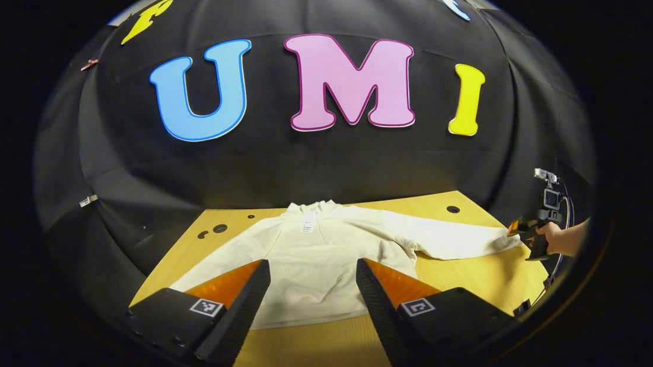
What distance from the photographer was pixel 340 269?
15.14 inches

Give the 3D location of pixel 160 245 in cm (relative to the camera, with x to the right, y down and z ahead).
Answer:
(-71.1, 31.7, 53.5)

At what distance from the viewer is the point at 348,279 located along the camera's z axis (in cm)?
34.9

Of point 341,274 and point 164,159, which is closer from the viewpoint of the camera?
point 341,274

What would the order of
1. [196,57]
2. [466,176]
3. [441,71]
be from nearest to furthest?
[196,57] → [441,71] → [466,176]

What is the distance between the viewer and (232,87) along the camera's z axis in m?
0.38

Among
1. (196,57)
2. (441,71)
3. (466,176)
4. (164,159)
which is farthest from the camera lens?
(466,176)

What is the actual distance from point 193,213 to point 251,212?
0.28 meters

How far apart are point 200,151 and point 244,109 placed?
8.44 inches

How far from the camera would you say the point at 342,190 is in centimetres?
61.2

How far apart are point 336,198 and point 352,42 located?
538mm

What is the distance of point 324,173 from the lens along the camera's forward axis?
0.57 meters

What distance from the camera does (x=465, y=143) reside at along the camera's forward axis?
517mm

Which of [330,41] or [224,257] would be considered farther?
[224,257]

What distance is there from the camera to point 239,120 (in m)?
0.43

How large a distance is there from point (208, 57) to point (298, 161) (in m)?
0.43

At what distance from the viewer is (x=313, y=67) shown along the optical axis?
1.208ft

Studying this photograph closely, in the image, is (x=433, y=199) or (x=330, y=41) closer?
(x=330, y=41)

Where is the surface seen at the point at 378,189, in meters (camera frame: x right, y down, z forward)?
(0.175, 0.024, 0.619)

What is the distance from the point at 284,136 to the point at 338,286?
1.424 feet

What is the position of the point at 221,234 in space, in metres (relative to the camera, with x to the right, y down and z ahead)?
(-0.332, 0.190, 0.513)

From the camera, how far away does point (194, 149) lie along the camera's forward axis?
0.47 m

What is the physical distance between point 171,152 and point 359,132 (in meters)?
0.60
